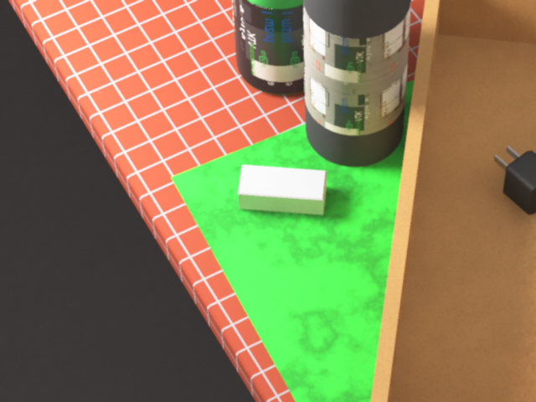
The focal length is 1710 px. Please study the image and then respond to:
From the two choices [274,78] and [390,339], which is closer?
[390,339]

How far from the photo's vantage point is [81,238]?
213.5cm

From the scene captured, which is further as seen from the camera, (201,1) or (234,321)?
(201,1)

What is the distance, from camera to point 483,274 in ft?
4.08

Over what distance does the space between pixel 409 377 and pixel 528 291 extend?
11.3cm

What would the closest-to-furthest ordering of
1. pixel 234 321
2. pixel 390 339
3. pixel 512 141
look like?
pixel 390 339
pixel 234 321
pixel 512 141

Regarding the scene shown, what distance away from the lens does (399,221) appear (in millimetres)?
1185

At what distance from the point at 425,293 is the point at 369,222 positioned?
7.5 cm

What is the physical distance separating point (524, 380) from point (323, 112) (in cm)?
24.6

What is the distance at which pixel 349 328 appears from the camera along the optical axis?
122.4 cm

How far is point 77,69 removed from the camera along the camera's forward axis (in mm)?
1370

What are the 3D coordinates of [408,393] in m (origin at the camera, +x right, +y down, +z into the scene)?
(0.097, 0.134, 1.189)

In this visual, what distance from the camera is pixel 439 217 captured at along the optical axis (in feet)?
4.18

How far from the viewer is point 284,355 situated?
121.2cm

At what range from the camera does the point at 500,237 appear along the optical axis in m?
1.26

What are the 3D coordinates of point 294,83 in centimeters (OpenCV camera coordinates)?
(2.1, -9.2, 133.4)

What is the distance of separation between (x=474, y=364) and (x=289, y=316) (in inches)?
5.39
